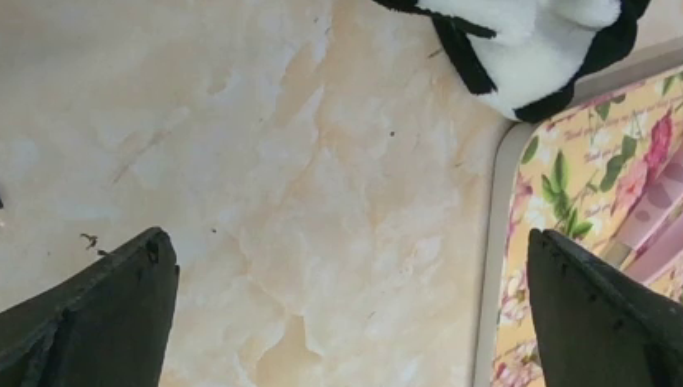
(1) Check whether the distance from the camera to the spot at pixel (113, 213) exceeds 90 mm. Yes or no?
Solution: Yes
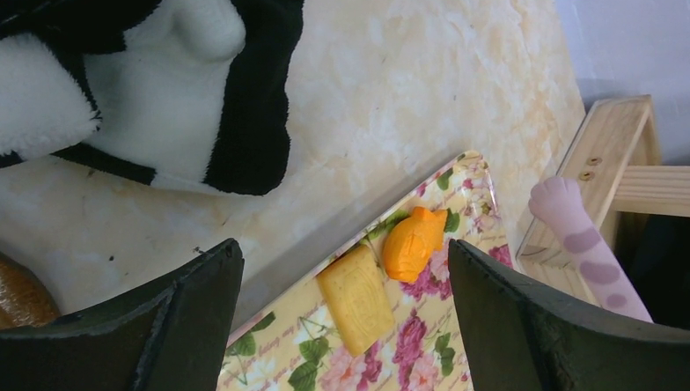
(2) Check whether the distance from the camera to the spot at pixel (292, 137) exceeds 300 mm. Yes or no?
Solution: No
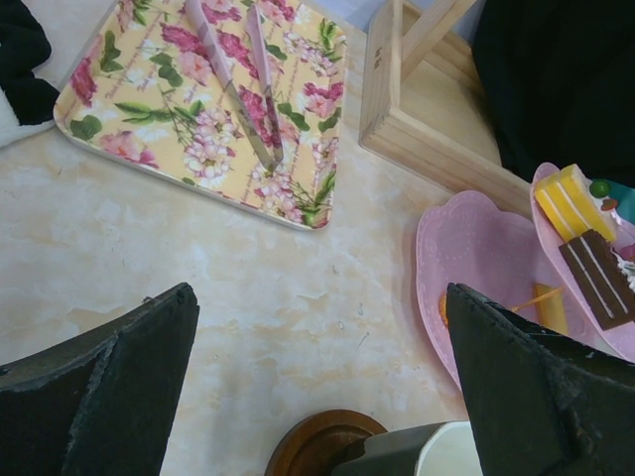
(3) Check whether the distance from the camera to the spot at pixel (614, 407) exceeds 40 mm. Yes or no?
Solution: Yes
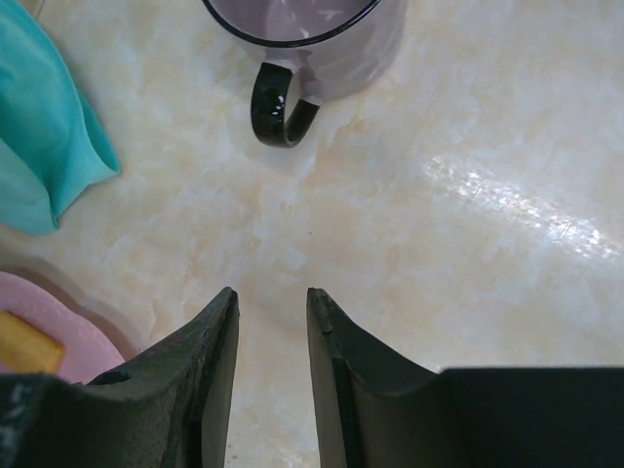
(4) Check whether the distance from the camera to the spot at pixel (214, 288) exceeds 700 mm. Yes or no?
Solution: No
